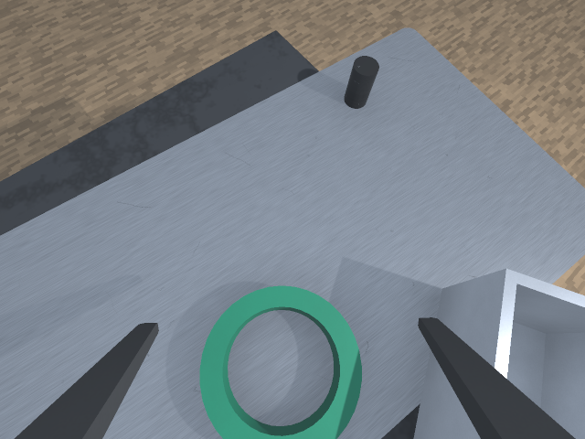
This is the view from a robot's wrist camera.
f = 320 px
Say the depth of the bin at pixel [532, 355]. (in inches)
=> Around 9.4 in.
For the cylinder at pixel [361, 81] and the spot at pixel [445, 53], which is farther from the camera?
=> The spot at pixel [445, 53] is further.
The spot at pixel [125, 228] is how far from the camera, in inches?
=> Roughly 10.3 in.
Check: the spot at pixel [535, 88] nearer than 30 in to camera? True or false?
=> False.
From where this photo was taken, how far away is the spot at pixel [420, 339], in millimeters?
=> 243 mm from the camera.
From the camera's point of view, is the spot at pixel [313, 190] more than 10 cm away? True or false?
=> True.
